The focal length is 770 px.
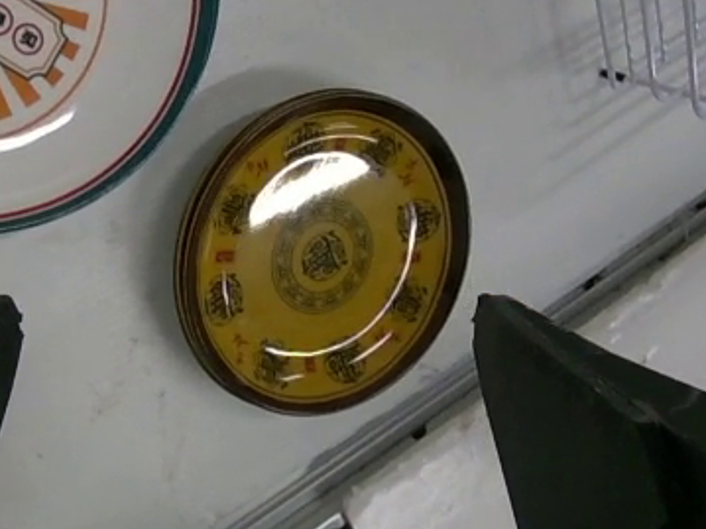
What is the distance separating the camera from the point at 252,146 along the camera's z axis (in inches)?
12.45

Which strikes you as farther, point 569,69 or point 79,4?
point 569,69

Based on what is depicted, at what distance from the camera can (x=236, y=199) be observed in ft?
1.07

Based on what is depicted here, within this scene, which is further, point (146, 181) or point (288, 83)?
point (288, 83)

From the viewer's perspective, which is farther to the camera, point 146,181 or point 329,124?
point 329,124

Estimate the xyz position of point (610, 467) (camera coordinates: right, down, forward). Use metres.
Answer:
(0.031, 0.024, 0.097)

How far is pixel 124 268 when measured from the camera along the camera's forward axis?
1.047 feet

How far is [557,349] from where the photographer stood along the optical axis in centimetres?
11.6

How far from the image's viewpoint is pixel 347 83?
14.25 inches

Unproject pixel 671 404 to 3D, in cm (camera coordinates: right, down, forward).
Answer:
(3.7, 1.6, 9.5)

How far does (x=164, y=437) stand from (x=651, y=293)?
346 mm

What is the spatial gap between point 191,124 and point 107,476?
0.528ft

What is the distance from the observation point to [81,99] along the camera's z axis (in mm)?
281

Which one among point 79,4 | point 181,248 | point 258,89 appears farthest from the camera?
point 258,89

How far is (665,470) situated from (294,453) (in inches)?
12.89

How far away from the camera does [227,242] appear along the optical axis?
327 millimetres

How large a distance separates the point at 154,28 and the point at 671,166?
1.213 feet

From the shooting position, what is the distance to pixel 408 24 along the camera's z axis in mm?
374

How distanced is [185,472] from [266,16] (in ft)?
0.70

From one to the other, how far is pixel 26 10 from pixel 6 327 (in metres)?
0.17

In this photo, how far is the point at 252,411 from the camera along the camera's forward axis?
1.232 ft

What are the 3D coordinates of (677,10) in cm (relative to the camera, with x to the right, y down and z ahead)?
(19.9, -15.7, 48.8)

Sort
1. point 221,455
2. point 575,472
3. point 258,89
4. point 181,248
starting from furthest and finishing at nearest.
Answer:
point 221,455 > point 258,89 > point 181,248 > point 575,472
